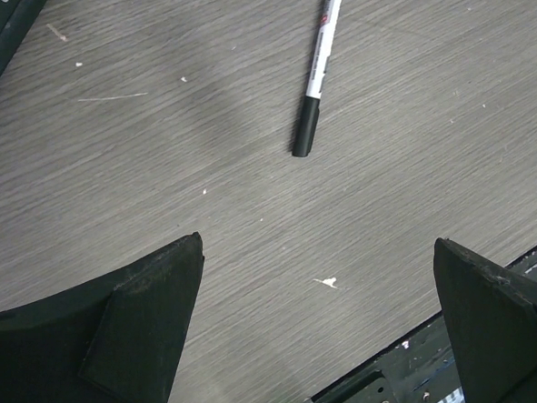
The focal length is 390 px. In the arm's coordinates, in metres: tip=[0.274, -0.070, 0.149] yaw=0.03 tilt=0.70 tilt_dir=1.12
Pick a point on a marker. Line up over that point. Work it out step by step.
Marker: pixel (308, 116)
Where the gripper would land: (247, 174)
Offset right in the picture ~ 0.041 m
Offset up in the picture ~ 0.038 m
Picture right, in the arm's axes = (cos(yaw), sin(yaw)) = (cos(0.03), sin(0.03)) = (1.000, 0.030)
Picture up, in the arm's axes = (-sin(yaw), cos(yaw)) = (-0.030, 1.000)
Move = offset right * picture right + offset up * picture up = 0.041 * (1.000, 0.030) + 0.038 * (-0.030, 1.000) = (0.040, 0.039) m
Goal = tip + move = (0.274, -0.070) + (0.040, 0.039) = (0.314, -0.031) m
Distance to move = sqrt(0.040**2 + 0.039**2) = 0.056 m
Lined up before the move (within 0.02 m)? 0.056 >= 0.02, so no
